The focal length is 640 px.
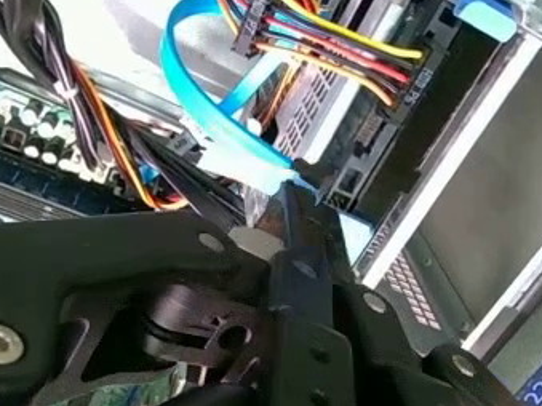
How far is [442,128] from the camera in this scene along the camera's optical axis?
0.651 feet

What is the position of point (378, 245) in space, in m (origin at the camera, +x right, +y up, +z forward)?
(0.036, -0.015, 0.215)

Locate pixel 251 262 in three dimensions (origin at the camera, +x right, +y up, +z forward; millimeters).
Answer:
(-4, -12, 124)

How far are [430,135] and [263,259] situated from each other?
0.303 feet

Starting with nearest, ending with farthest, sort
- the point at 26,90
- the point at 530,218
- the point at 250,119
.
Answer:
the point at 530,218
the point at 250,119
the point at 26,90

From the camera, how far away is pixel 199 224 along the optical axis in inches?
4.77

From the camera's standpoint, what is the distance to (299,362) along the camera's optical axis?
9.1cm

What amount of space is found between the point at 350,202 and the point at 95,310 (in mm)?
125

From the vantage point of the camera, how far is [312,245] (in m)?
0.142

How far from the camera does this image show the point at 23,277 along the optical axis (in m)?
0.084

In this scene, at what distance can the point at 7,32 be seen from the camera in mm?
237

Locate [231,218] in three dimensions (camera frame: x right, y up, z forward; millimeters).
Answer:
(-18, -7, 285)

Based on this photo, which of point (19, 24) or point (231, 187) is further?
point (231, 187)

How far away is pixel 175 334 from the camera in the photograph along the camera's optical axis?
0.375ft

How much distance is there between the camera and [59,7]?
32.0 cm

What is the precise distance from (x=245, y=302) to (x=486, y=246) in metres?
0.179

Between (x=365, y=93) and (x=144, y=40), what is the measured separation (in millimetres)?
167

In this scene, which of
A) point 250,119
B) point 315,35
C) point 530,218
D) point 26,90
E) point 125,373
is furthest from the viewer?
point 26,90

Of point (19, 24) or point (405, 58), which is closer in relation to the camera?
point (405, 58)

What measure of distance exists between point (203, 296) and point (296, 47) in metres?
0.094

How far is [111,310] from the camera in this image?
0.325 ft

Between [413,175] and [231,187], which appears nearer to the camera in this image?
[413,175]
